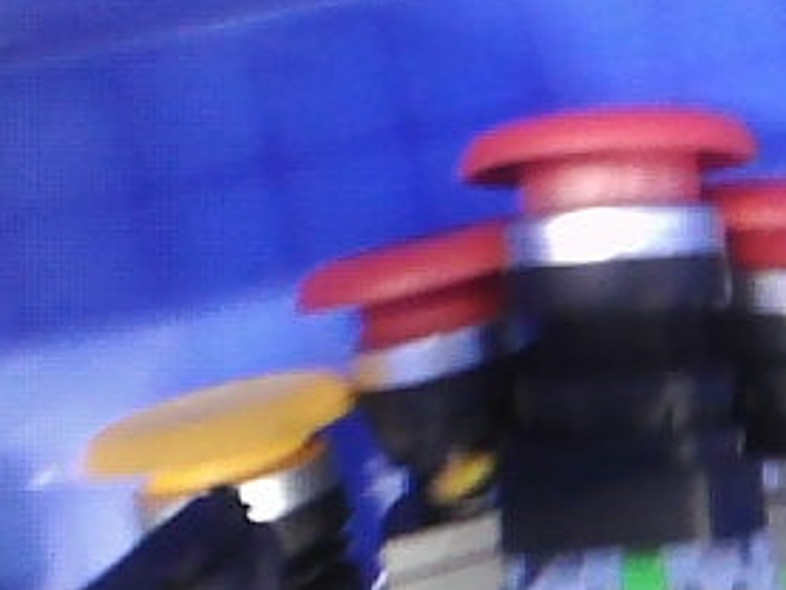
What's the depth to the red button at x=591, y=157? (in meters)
About 0.168m
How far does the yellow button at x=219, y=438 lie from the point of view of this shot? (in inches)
About 7.2in
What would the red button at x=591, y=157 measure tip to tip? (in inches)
About 1.4in
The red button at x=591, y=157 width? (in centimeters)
About 1.2cm
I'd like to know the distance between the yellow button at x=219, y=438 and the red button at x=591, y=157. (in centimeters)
About 6.2cm
